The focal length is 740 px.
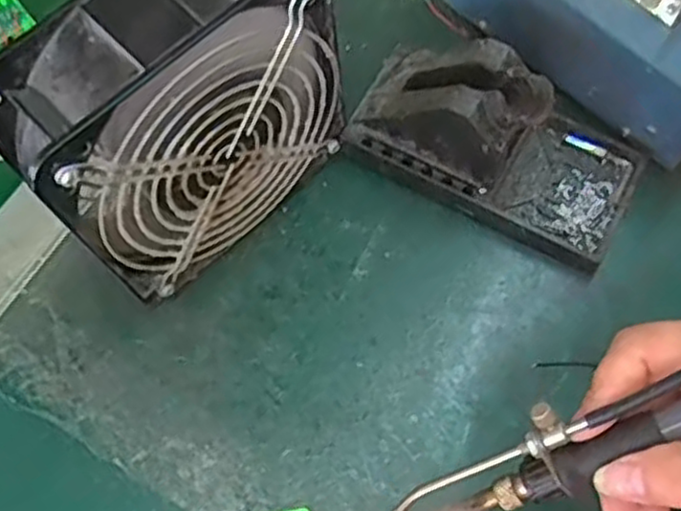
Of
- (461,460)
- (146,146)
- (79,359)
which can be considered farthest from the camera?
(79,359)

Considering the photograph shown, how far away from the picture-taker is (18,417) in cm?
39.2

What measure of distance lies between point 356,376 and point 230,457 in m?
0.077

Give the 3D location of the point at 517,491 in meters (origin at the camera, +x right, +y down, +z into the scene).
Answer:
(0.066, 0.088, 0.264)

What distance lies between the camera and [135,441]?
0.382 meters

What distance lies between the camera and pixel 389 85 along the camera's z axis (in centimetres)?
41.9

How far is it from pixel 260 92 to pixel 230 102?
15mm

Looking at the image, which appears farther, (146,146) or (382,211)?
(382,211)

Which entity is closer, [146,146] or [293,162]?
[146,146]

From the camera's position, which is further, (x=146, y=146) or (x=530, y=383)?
(x=530, y=383)

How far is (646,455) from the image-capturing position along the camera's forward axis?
238mm

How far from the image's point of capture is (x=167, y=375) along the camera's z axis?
39.6 centimetres

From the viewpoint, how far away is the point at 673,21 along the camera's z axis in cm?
37.0

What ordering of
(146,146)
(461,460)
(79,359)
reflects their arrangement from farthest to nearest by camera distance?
(79,359) → (461,460) → (146,146)

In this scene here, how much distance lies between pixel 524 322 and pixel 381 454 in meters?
0.105

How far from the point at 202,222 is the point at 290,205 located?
0.069 meters

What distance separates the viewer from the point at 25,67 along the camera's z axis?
1.003ft

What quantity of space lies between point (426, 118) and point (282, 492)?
203 millimetres

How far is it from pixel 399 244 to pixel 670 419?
203 mm

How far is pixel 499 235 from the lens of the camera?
1.355ft

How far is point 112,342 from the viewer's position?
405 mm

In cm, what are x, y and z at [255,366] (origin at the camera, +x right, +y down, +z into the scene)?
(-4.5, 6.0, 39.4)

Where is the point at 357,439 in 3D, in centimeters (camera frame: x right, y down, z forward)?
(0.9, 9.5, 37.4)
